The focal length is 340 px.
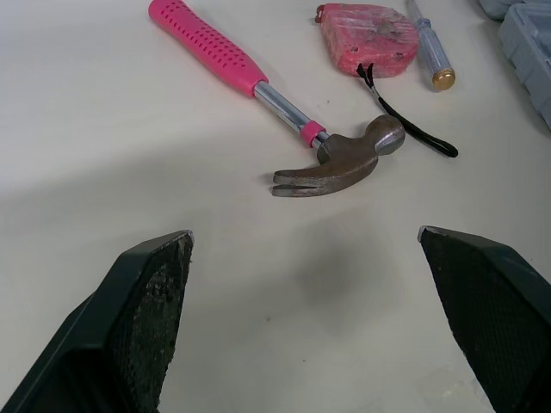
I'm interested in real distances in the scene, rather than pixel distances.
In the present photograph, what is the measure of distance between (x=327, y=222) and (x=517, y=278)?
0.276 ft

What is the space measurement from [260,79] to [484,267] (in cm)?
13.7

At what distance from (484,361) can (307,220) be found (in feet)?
0.274

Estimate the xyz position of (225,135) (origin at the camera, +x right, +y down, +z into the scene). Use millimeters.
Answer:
(-25, -35, 162)

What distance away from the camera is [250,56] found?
19.5cm

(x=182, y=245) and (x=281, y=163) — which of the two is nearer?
(x=182, y=245)

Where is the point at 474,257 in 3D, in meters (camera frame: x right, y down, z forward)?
(0.044, 0.011, 0.076)

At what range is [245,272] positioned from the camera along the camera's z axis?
130 mm

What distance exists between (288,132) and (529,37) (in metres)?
0.175

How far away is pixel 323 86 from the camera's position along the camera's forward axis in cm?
19.0

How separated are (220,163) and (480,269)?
11.2 centimetres

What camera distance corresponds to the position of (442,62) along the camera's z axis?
19.8 centimetres

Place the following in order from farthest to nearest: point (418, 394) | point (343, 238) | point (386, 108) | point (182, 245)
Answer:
point (386, 108), point (343, 238), point (418, 394), point (182, 245)

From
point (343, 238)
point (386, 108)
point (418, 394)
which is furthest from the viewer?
point (386, 108)

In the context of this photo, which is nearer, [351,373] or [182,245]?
[182,245]

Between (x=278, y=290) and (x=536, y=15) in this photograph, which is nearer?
(x=278, y=290)

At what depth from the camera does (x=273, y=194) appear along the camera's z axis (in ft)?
0.489

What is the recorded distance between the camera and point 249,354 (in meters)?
0.115

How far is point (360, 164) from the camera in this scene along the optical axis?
15.0cm

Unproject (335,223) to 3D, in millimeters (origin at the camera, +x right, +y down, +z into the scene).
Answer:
(24, 6, 145)

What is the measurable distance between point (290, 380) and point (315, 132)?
0.106 meters

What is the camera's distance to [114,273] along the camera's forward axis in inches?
2.67

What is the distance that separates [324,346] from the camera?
12.0 centimetres
